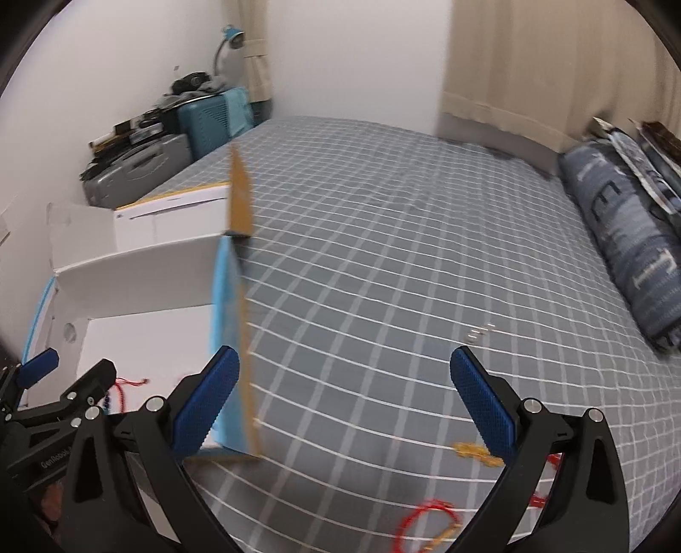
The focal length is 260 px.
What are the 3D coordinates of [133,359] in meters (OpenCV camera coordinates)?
(-0.310, 0.119, 0.269)

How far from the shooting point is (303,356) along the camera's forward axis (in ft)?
1.014

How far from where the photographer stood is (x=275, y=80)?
1010 mm

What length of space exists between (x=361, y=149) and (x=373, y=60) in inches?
18.56

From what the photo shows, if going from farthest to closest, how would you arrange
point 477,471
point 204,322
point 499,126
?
point 499,126, point 204,322, point 477,471

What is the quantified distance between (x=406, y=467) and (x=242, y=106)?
1372 millimetres

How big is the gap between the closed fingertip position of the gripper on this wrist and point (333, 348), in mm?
199

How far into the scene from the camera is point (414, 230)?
54.4 cm

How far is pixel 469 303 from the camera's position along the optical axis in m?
0.391

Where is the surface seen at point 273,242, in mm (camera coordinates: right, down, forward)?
(-140, -66, 481)

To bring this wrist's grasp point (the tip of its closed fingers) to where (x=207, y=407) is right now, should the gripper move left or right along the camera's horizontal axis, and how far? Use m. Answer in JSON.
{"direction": "left", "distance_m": 0.051}

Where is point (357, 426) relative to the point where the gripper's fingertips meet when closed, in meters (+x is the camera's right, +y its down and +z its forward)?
(0.010, 0.124, 0.122)

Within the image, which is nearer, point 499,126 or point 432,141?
point 499,126

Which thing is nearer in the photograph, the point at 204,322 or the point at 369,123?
the point at 204,322

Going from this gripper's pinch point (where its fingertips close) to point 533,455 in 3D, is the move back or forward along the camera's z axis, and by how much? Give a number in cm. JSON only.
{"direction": "back", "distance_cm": 8.7}

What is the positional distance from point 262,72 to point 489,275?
4.188 feet

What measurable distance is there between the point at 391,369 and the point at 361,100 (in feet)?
3.730

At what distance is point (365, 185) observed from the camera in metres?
0.700

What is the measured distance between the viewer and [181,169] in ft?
2.742

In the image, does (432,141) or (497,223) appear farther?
(432,141)

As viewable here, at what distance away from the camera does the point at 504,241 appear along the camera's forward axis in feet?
1.801

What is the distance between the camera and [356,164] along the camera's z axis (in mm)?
806

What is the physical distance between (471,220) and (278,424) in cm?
61.0

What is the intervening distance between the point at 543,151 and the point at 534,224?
0.541m

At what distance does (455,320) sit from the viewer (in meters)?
0.364

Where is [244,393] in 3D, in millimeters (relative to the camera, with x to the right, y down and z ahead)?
(-107, 120, 237)

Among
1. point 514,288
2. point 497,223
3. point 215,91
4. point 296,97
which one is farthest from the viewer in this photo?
point 296,97
